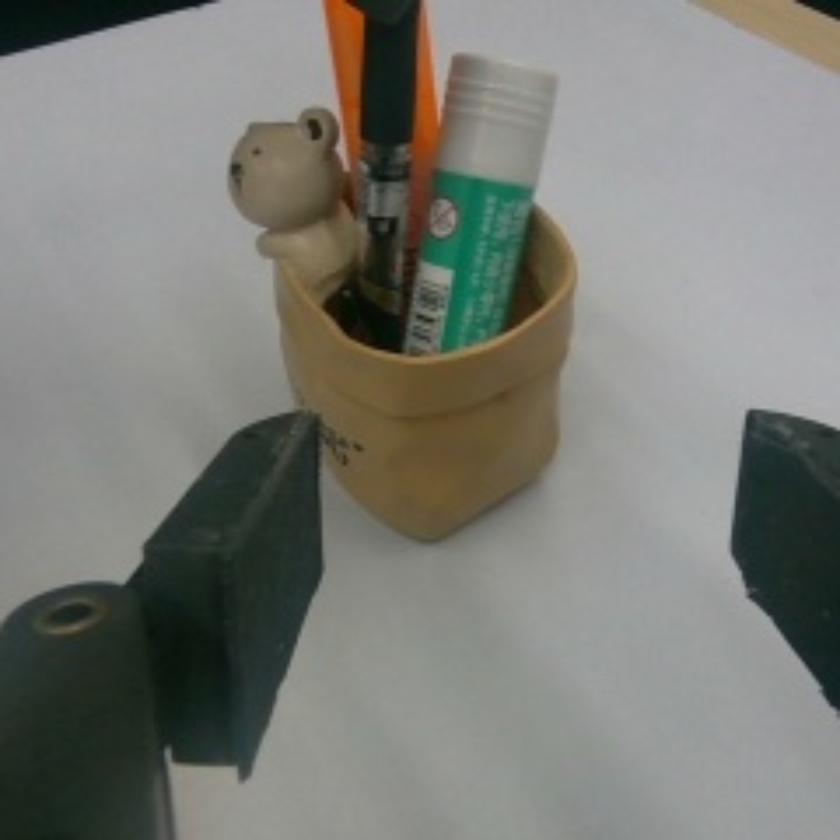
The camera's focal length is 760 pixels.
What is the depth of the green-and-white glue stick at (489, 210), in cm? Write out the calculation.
True size ≈ 2.2 cm
Edge pixels: (431, 201), (527, 217)
Size in the image = sqrt((527 - 431)^2 + (217 - 201)^2) = 97 px
Depth = focal length * true size / size in the image = 760 * 2.2 / 97 = 17.2 cm
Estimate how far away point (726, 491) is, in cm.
22.8
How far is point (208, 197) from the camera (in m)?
0.328
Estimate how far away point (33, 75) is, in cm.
40.1
